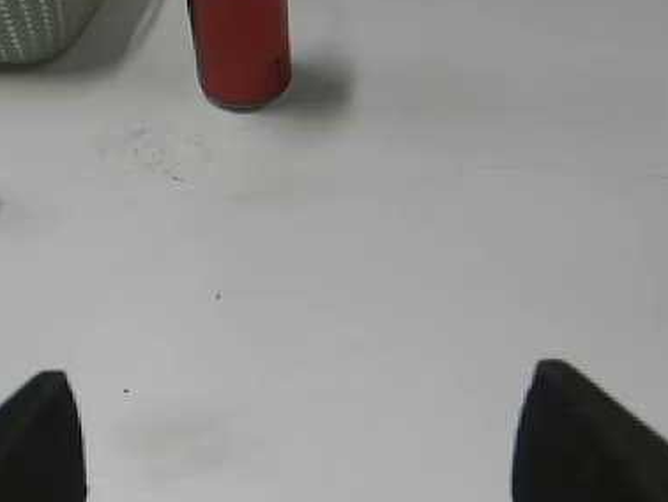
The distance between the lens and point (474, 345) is 0.405 meters.
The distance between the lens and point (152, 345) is 0.411 meters.
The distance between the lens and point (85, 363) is 0.405 meters.
